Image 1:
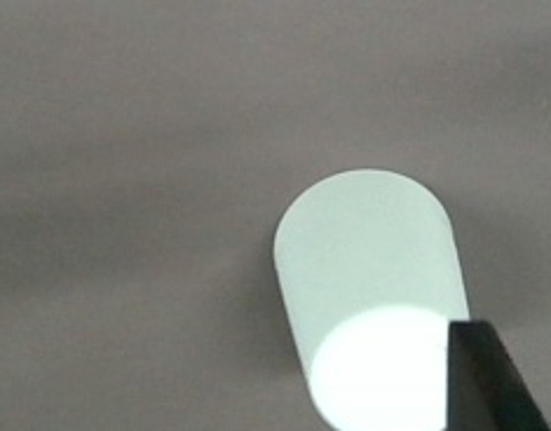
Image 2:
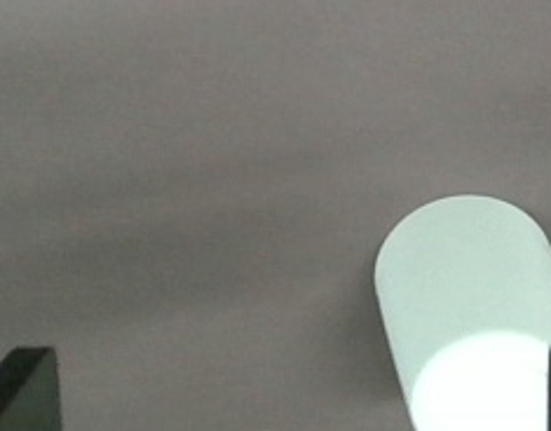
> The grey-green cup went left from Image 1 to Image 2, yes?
no
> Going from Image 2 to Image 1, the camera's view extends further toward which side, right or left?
right
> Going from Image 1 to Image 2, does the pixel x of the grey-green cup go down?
no
